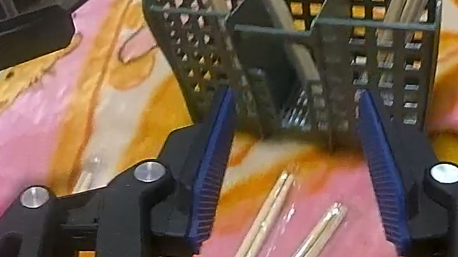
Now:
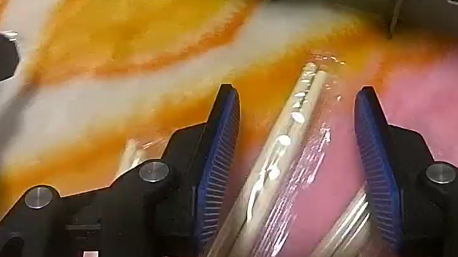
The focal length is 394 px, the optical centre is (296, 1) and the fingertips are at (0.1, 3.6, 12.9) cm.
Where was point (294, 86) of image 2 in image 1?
[274, 185]
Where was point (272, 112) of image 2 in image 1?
[261, 199]
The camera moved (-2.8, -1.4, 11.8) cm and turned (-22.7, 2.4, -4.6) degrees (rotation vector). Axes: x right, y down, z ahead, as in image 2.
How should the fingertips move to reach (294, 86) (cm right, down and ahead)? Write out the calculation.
Same point in image 1: (274, 185)
Lens distortion: too large to triangulate
Estimated depth ≈ 13.9 cm
Right of the camera = (x − centre x) × depth / focal length = (294 − 296) × 13.9 / 394 = -0.1 cm
Down from the camera = (y − centre y) × depth / focal length = (86 − 1) × 13.9 / 394 = 3.0 cm
Offset = (right, down, depth) − fingertips = (-0.1, 3.0, 13.9) − (0.1, 3.6, 12.9) = (-0.2, -0.6, 1.0) cm
Between the fingers? maybe
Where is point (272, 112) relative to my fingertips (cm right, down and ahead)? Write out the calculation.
Same point in image 1: (261, 199)
Lens distortion: too large to triangulate
Estimated depth ≈ 13.3 cm
Right of the camera ≈ -0.8 cm
Down from the camera ≈ 3.9 cm
Offset = (right, down, depth) − fingertips = (-0.8, 3.9, 13.3) − (0.1, 3.6, 12.9) = (-0.9, 0.3, 0.4) cm
Between the fingers? yes
